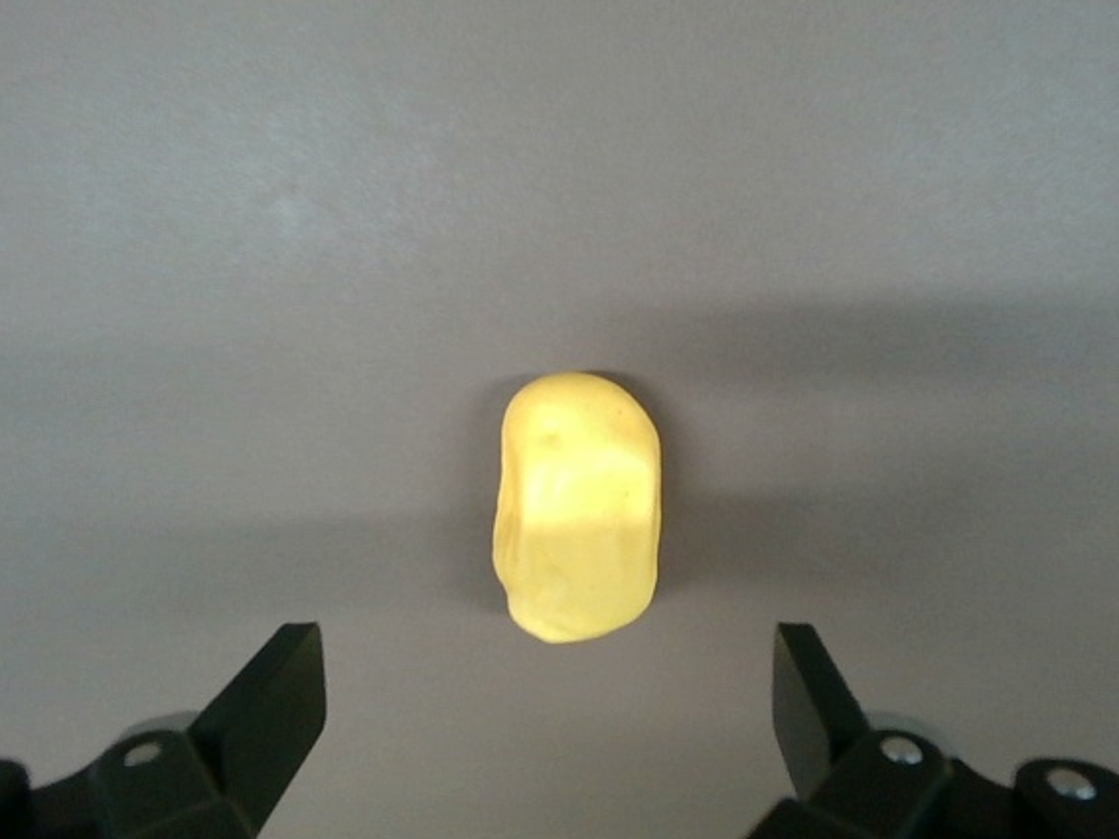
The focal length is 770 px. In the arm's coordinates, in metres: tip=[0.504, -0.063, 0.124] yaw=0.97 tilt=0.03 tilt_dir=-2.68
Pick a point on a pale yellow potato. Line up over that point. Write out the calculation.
Pale yellow potato: pixel (581, 455)
Where the gripper would land: (571, 570)
Offset right in the image ≈ 0.003 m
Offset up in the image ≈ 0.036 m
Image right, in the arm's axes = (cos(yaw), sin(yaw)) = (cos(0.97), sin(0.97)) = (0.565, 0.825)
Image up, in the arm's axes = (-sin(yaw), cos(yaw)) = (-0.825, 0.565)
Move = offset right × image right + offset up × image up = 0.003 × (0.565, 0.825) + 0.036 × (-0.825, 0.565) = (-0.028, 0.023) m
New position = tip + move = (0.504, -0.063) + (-0.028, 0.023) = (0.476, -0.040) m
Distance to move = √((-0.028)² + 0.023²) = 0.036 m
Lined up before moving (within 0.02 m)? 0.036 ≥ 0.02, so no
